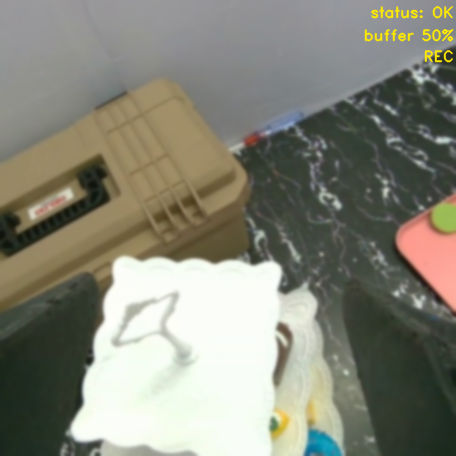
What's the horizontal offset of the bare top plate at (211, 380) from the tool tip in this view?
left: 8 mm
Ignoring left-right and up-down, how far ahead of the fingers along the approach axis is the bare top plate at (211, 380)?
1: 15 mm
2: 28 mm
2: 28 mm
